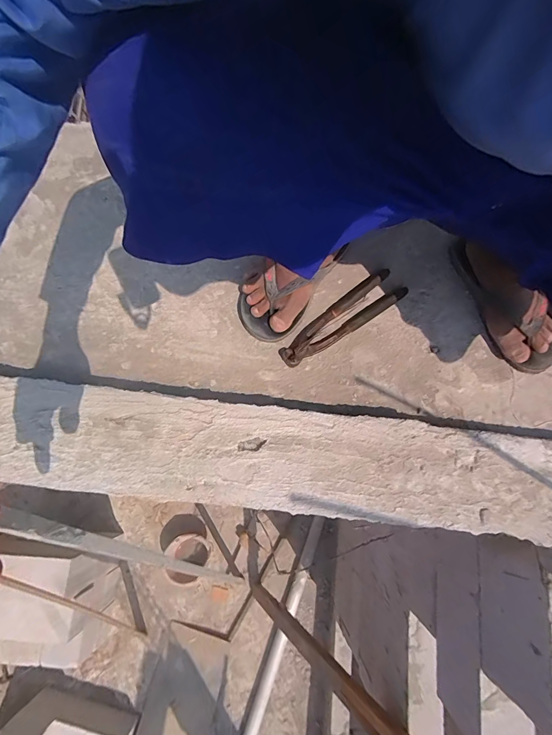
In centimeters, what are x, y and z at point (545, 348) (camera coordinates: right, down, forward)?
(40.6, -2.8, 54.9)

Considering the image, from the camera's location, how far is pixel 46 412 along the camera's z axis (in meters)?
0.481

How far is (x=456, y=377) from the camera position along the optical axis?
560 mm

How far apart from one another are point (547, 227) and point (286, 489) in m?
0.384

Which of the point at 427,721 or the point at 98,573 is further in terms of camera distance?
the point at 98,573

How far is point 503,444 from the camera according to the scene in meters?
0.479

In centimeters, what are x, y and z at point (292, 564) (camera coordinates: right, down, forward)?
(11.6, 139.2, 257.9)

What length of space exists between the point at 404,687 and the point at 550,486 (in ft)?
3.353

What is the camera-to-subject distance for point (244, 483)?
0.462 meters

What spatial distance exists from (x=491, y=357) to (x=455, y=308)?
0.095m

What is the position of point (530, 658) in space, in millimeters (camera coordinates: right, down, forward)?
(412, 473, 591)

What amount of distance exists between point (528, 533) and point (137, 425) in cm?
51.1

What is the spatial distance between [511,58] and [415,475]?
0.414 metres

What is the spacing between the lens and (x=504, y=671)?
2.173ft

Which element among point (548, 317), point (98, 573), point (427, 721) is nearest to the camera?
point (548, 317)

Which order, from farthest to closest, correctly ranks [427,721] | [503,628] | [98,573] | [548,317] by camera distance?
[98,573] → [427,721] → [503,628] → [548,317]

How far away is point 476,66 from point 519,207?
0.607 ft

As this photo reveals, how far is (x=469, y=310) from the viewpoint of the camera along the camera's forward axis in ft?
1.950

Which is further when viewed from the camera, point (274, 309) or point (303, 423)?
point (274, 309)

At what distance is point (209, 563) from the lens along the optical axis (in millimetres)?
2483

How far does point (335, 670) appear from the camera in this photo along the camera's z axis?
146.3 centimetres

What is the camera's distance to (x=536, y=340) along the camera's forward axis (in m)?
0.550

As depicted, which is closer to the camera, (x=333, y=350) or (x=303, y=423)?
(x=303, y=423)
